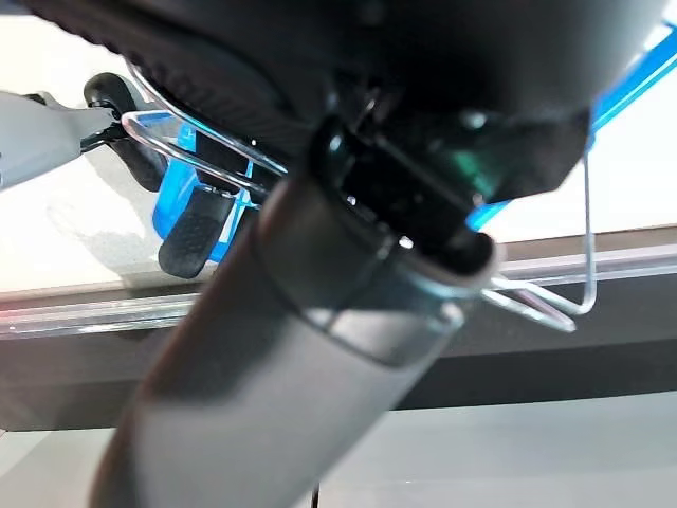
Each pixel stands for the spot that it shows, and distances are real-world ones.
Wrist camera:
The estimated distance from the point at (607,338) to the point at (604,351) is 3 cm.
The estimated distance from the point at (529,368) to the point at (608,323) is 14 cm.
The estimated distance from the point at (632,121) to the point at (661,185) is 13 cm.
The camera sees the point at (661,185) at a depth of 51 cm.
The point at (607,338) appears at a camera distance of 52 cm.
